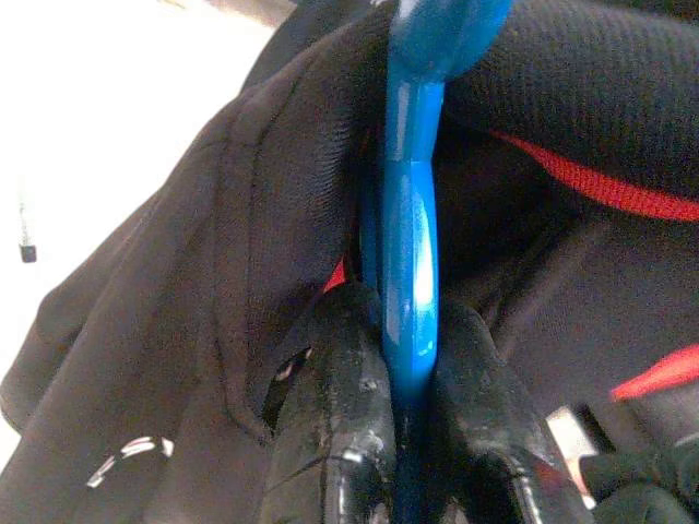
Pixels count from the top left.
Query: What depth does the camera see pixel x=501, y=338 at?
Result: Approximately 104 mm.
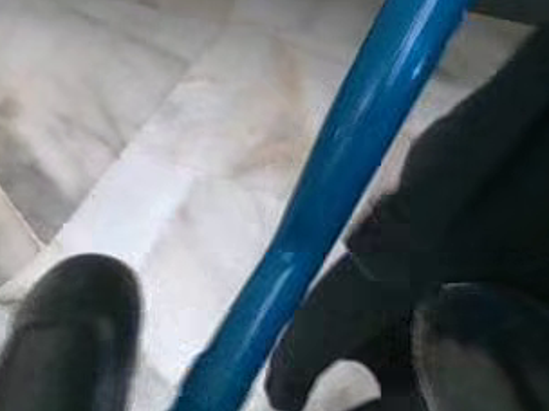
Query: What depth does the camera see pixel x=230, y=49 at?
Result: Approximately 1054 mm.
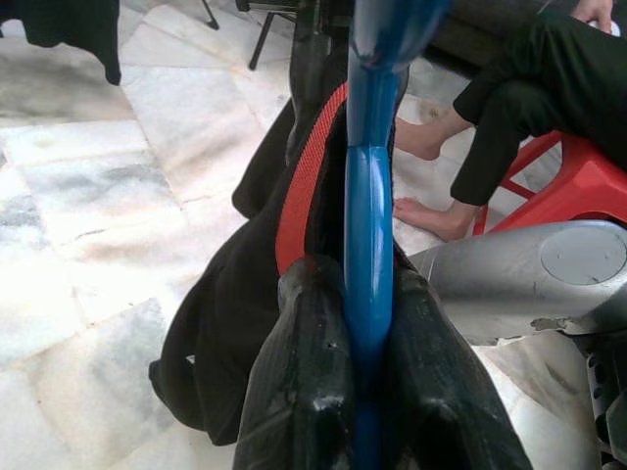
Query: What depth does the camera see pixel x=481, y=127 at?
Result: Approximately 913 mm.
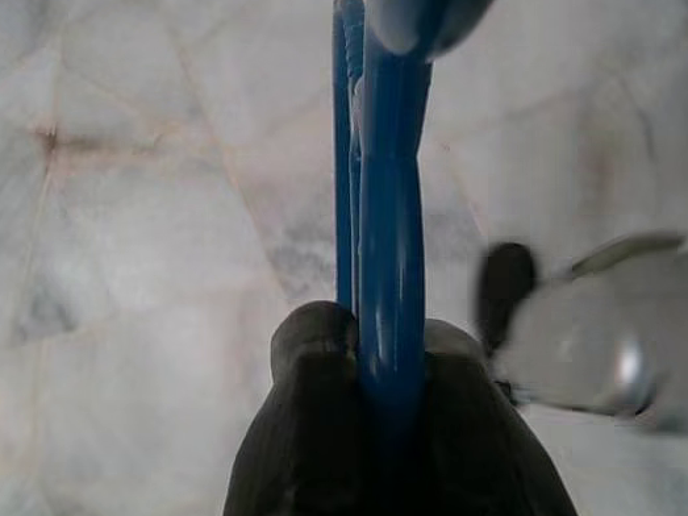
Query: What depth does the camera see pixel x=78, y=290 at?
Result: Approximately 713 mm.
